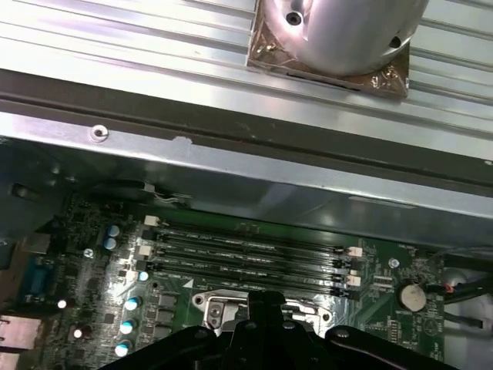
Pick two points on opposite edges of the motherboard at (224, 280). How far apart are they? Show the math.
True span ≈ 30.3 cm
Opposite edges: (23, 284), (438, 276)
Span in pixels = √((438 − 23)² + (284 − 276)²) = 415 px
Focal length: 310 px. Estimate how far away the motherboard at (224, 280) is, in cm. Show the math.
Depth = focal length × true span ÷ span in pixels = 310 × 30.3 ÷ 415 = 22.6 cm
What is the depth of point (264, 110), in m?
0.27
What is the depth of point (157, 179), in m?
0.17
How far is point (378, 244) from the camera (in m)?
0.24
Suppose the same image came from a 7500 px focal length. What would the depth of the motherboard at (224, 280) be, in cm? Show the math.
Depth = focal length × true span ÷ span in pixels = 7500 × 30.3 ÷ 415 = 547.6 cm
